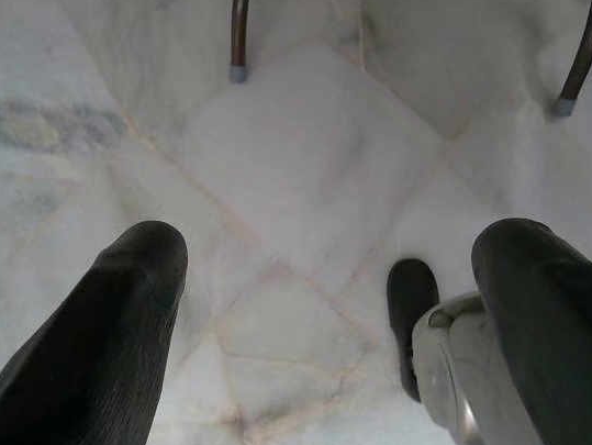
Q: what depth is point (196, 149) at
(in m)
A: Around 0.656 m.
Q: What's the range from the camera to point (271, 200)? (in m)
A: Around 0.639 m.
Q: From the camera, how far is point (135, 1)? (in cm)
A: Around 68.7 cm.
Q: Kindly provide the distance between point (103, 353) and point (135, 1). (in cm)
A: Around 75.4 cm.
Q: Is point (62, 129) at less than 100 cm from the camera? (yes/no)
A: Yes.
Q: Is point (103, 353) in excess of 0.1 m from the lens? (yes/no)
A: No.
